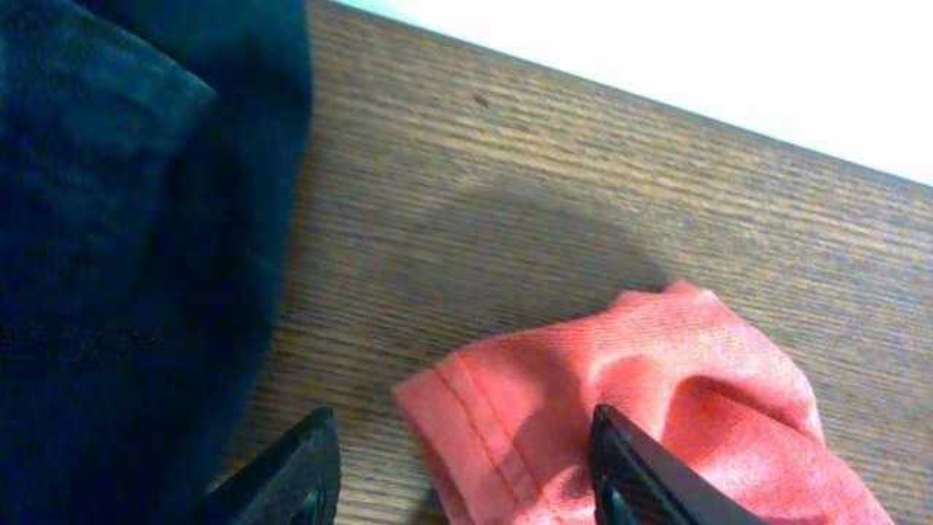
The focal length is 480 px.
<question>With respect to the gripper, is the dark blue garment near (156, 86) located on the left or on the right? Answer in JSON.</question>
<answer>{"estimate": "left"}</answer>
